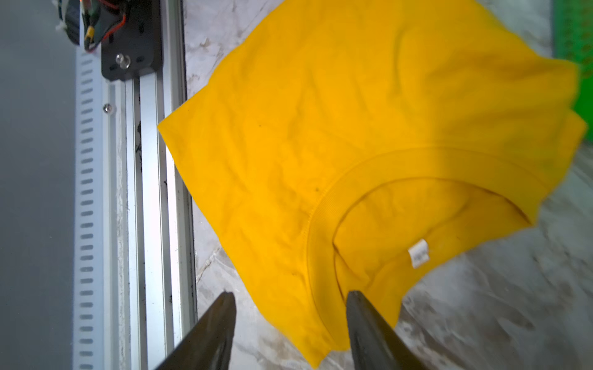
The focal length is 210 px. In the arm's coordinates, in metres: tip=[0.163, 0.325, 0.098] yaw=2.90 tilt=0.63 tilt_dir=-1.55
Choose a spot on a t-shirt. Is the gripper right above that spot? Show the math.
T-shirt: pixel (321, 127)
Where the gripper would land: (308, 269)
Error right in the picture: about 0.010 m
Error up in the picture: about 0.102 m
Picture right, in the arm's axes = (cos(yaw), sin(yaw)) = (cos(2.90), sin(2.90)) = (-0.971, 0.239)
Picture up, in the arm's axes = (-sin(yaw), cos(yaw)) = (-0.239, -0.971)
Move = error right * picture right + error up * picture up = 0.010 * (-0.971, 0.239) + 0.102 * (-0.239, -0.971) = (-0.034, -0.097) m
Target = tip + move = (0.163, 0.325) + (-0.034, -0.097) = (0.129, 0.228) m
Distance to move = sqrt((-0.034)^2 + (-0.097)^2) = 0.103 m
Lined up (within 0.02 m)? 0.103 >= 0.02, so no
